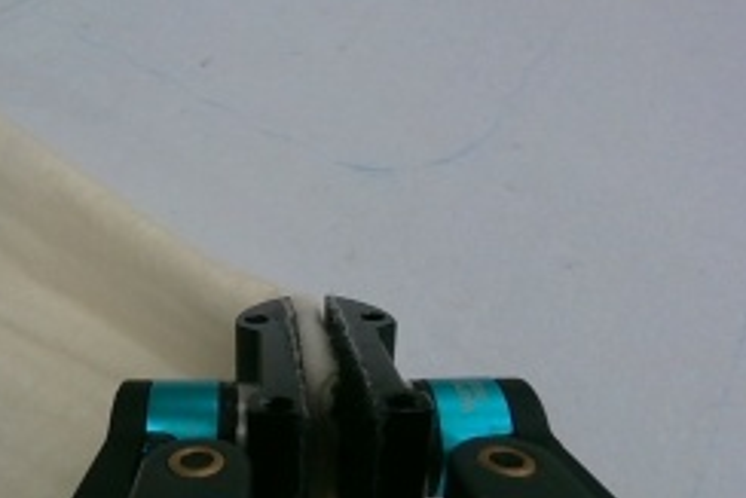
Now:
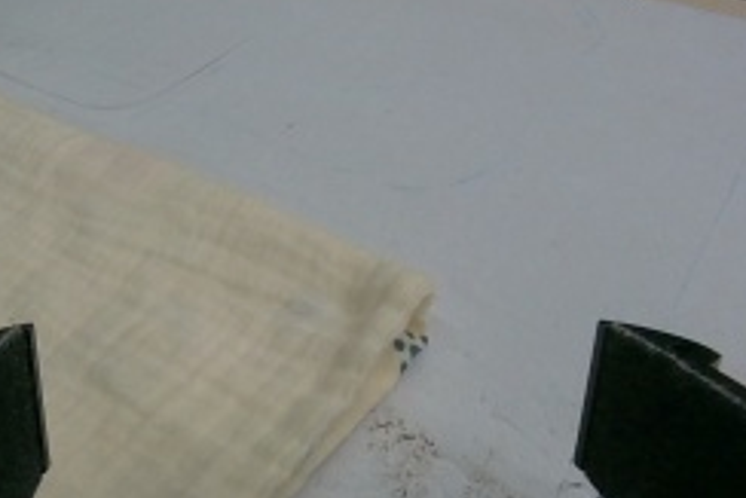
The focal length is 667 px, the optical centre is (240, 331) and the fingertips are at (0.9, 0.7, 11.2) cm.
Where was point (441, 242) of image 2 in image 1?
[414, 258]
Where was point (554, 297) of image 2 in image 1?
[572, 353]
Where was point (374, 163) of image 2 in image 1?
[320, 129]
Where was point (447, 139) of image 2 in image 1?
[422, 94]
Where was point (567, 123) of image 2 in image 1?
[578, 79]
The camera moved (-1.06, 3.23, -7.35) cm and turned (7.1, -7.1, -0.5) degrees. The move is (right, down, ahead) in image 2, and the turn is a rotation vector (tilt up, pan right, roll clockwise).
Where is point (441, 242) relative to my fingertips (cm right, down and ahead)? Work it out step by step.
Match in image 1: (414, 258)
Lens distortion: small
Without the rotation = (414, 258) rotated by (-7.1, 7.1, 0.5) degrees = (505, 342)
Disparity in y = 342 - 242 = 100 px
Pixels from centre = 342 - 331 = 11 px
Depth = (focal length * move down - pixels from centre * move ahead) / disparity = (667 * 3.23 - 11 * (-7.35)) / 100 = (2154.41 - (-80.85)) / 100 = 2235.26 / 100 = 22.4 cm
Right of the camera = (x - centre x) * depth / focal length = (441 - 240) * 22.4 / 667 = 6.8 cm
Down from the camera = (y - centre y) * depth / focal length = (242 - 331) * 22.4 / 667 = -3.0 cm
Offset = (right, down, depth) - fingertips = (6.8, -3.0, 22.4) - (0.9, 0.7, 11.2) = (5.9, -3.7, 11.2) cm
If I closed now, would that point be between the fingertips? no
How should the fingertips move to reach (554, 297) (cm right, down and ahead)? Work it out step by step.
Match in image 1: (572, 353)
Lens distortion: small
Without the rotation = (572, 353) rotated by (-7.1, 7.1, 0.5) degrees = (687, 445)
Disparity in y = 445 - 297 = 148 px
Pixels from centre = 445 - 331 = 114 px
Depth = (focal length * move down - pixels from centre * move ahead) / disparity = (667 * 3.23 - 114 * (-7.35)) / 148 = (2154.41 - (-837.9)) / 148 = 2992.31 / 148 = 20.2 cm
Right of the camera = (x - centre x) * depth / focal length = (554 - 240) * 20.2 / 667 = 9.5 cm
Down from the camera = (y - centre y) * depth / focal length = (297 - 331) * 20.2 / 667 = -1.0 cm
Offset = (right, down, depth) - fingertips = (9.5, -1.0, 20.2) - (0.9, 0.7, 11.2) = (8.6, -1.7, 9.0) cm
If I closed now, would that point be between the fingertips? no
